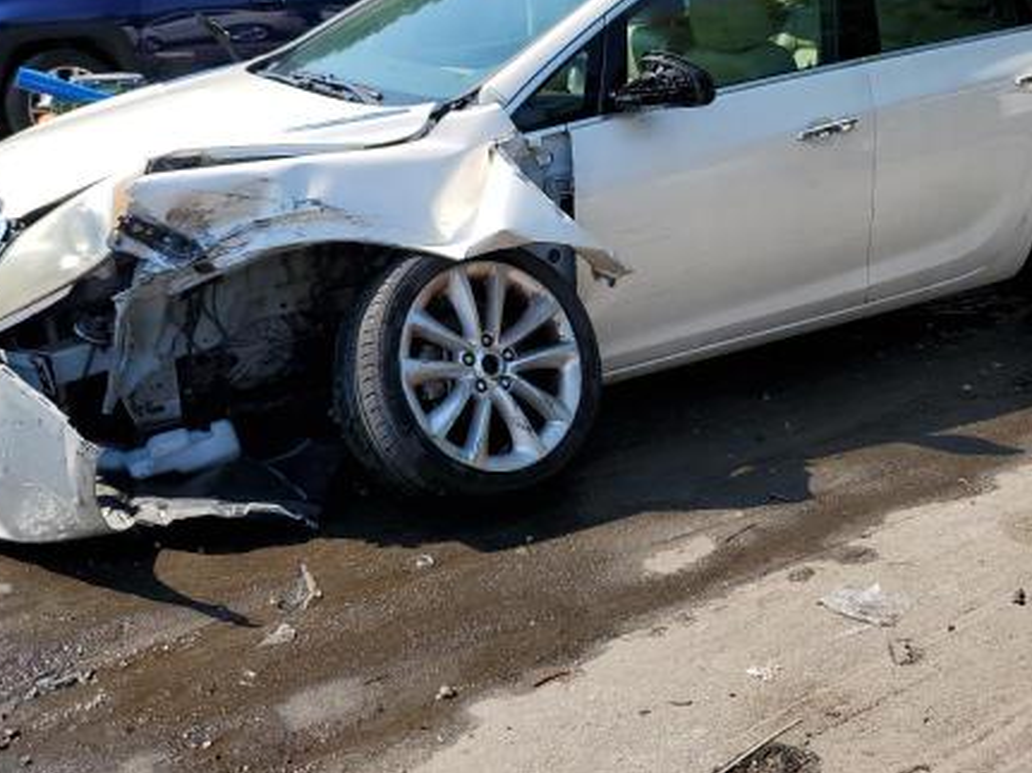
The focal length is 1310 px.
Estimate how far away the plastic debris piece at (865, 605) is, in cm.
342.6
